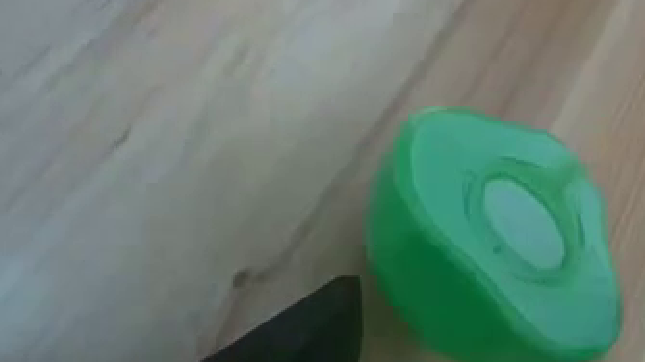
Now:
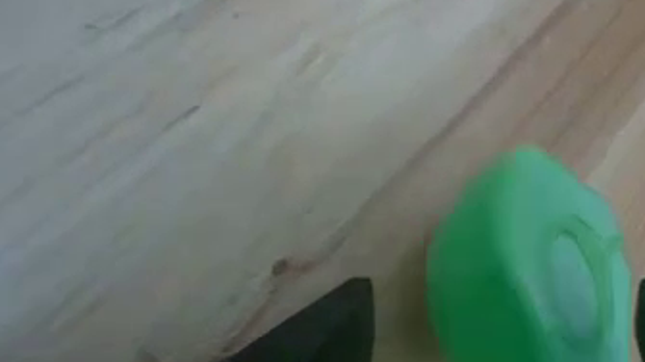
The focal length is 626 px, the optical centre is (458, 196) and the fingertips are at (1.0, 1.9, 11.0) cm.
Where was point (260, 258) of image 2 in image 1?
[219, 274]
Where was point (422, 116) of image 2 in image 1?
[365, 98]
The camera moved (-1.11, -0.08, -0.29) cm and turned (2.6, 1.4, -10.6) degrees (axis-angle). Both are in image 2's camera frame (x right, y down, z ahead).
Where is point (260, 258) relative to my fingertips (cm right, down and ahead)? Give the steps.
Match in image 1: (219, 274)
Lens distortion: small
With the camera's turn undone = (219, 274) rotated by (-2.6, -1.4, 10.6) degrees = (187, 256)
Disparity in x = 187 − 260 = -73 px
Pixels from centre = 187 − 458 = -271 px
Depth = (focal length × move right − pixels from centre × move ahead) / disparity = (626 × (-1.11) − (-271) × (-0.29)) / (-73) = (-694.86 − 78.59) / (-73) = -773.45 / (-73) = 10.6 cm
Right of the camera = (x − centre x) × depth / focal length = (260 − 458) × 10.6 / 626 = -3.4 cm
Down from the camera = (y − centre y) × depth / focal length = (258 − 196) × 10.6 / 626 = 1.0 cm
From the fingertips = (right, down, depth) − fingertips = (-3.4, 1.0, 10.6) − (1.0, 1.9, 11.0) = (-4.4, -0.9, -0.4) cm
Between the fingers? maybe
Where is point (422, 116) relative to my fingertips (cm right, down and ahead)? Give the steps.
Match in image 1: (365, 98)
Lens distortion: small
With the camera's turn undone = (365, 98) rotated by (-2.6, -1.4, 10.6) degrees = (367, 110)
Disparity in x = 367 − 422 = -55 px
Pixels from centre = 367 − 458 = -91 px
Depth = (focal length × move right − pixels from centre × move ahead) / disparity = (626 × (-1.11) − (-91) × (-0.29)) / (-55) = (-694.86 − 26.39) / (-55) = -721.25 / (-55) = 13.1 cm
Right of the camera = (x − centre x) × depth / focal length = (422 − 458) × 13.1 / 626 = -0.8 cm
Down from the camera = (y − centre y) × depth / focal length = (116 − 196) × 13.1 / 626 = -1.7 cm
From the fingertips = (right, down, depth) − fingertips = (-0.8, -1.7, 13.1) − (1.0, 1.9, 11.0) = (-1.8, -3.6, 2.1) cm
Between the fingers? no
